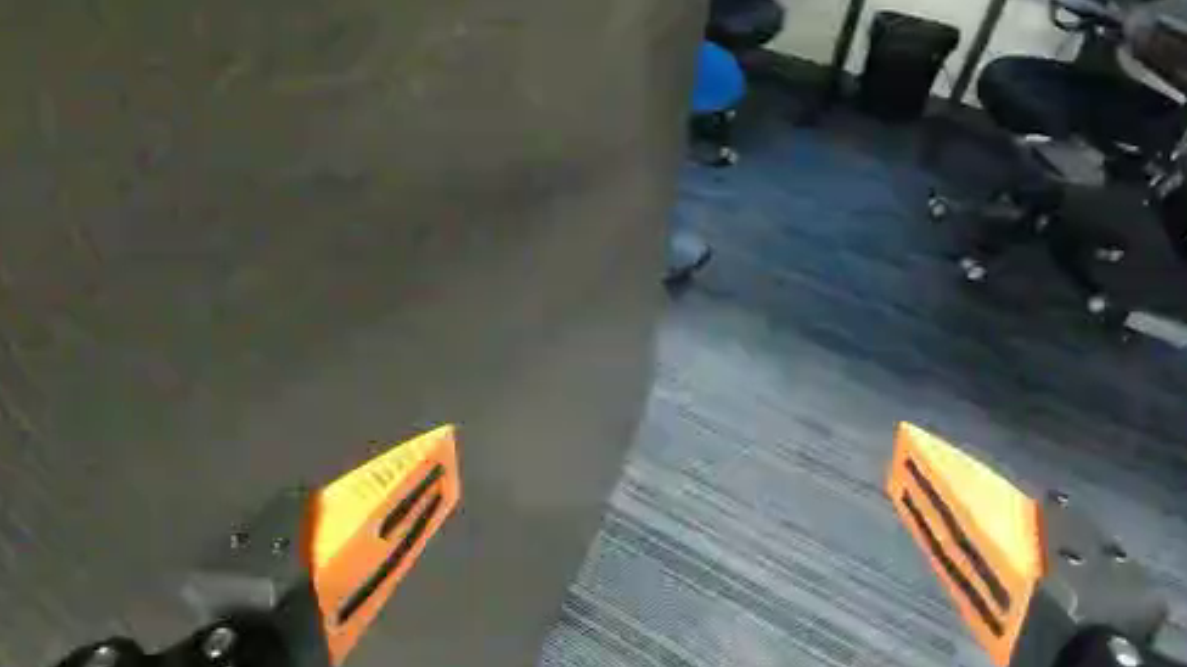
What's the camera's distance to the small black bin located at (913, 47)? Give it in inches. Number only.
98.7
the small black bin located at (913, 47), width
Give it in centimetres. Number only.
30.9
